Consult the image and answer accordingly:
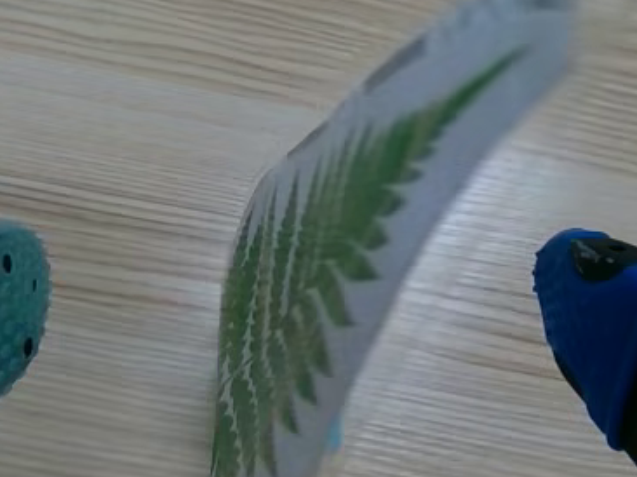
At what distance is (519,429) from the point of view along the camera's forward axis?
22.3cm

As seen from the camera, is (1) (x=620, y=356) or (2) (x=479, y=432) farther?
(2) (x=479, y=432)

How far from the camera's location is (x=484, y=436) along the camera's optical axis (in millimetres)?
221

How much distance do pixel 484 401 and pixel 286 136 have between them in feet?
0.39

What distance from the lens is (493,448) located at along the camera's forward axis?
0.22 m

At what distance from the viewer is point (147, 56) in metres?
0.26

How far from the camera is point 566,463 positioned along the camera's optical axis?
0.22 meters

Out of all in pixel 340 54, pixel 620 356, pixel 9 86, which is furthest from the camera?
pixel 340 54

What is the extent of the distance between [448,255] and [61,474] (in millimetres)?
143

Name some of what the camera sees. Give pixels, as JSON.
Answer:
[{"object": "fern card", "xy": [310, 289]}]

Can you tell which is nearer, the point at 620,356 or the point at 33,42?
the point at 620,356

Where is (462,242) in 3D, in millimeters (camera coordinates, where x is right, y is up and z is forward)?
(53, -2, 247)

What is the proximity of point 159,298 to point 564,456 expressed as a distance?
0.470ft

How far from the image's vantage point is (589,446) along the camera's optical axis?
0.730ft

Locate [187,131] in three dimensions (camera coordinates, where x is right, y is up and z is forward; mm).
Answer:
(-48, 39, 251)

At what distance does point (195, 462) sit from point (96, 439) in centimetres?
3.0

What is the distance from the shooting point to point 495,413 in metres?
0.22

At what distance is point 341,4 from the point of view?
11.13 inches
